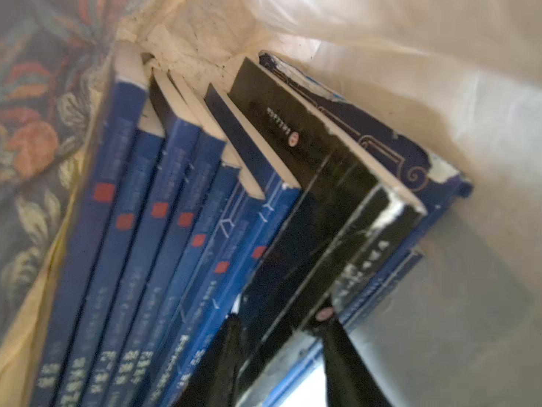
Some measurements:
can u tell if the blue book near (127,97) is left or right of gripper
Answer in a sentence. With the gripper as reference, the blue book near (127,97) sits to the left.
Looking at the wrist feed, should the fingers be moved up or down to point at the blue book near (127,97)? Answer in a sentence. In my own camera frame, to point at the blue book near (127,97) I have to go up.
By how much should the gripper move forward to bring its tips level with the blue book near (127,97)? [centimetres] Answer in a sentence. Ignoring sideways offset, the blue book near (127,97) is ahead of the fingertips along the tool axis by 1.6 centimeters.
